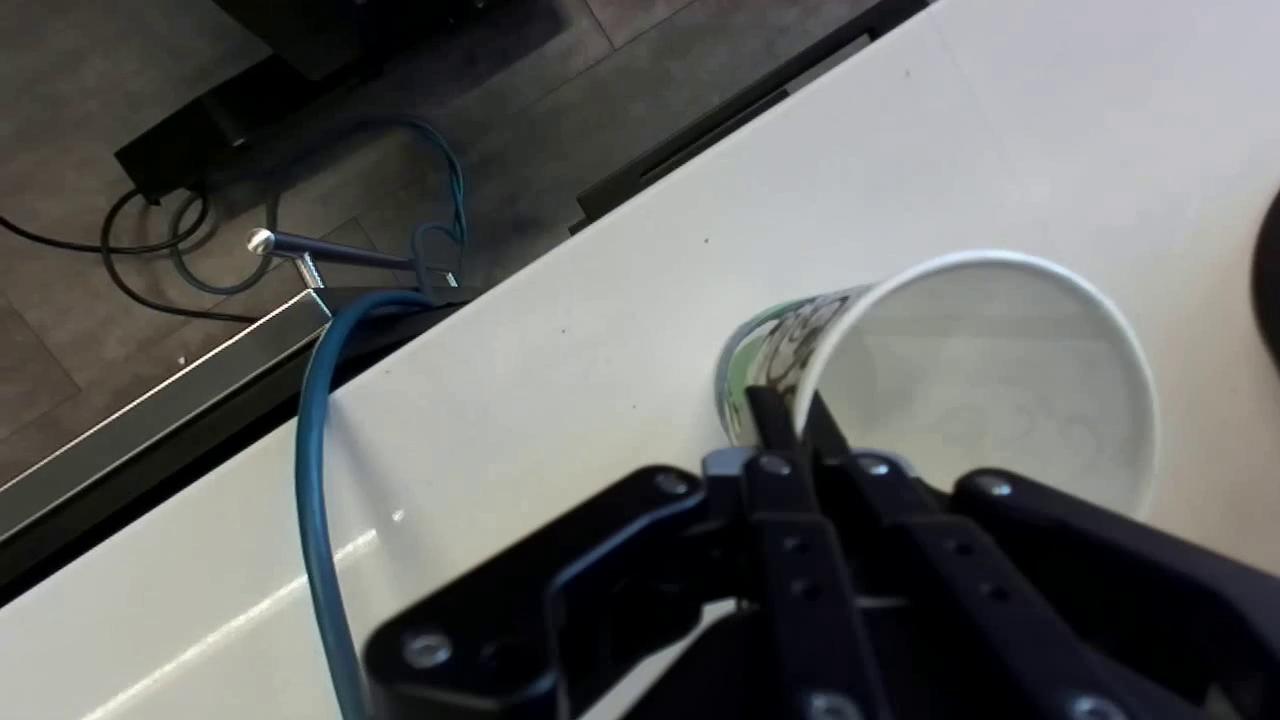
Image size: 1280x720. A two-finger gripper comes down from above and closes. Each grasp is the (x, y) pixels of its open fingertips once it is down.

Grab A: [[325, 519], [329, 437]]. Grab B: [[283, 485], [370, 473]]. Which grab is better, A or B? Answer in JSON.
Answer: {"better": "B", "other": "too_narrow"}

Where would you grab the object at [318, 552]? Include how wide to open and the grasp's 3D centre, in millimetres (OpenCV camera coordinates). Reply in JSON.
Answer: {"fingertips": [[284, 504], [373, 483]], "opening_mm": 31, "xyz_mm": [-110, 46, 256]}

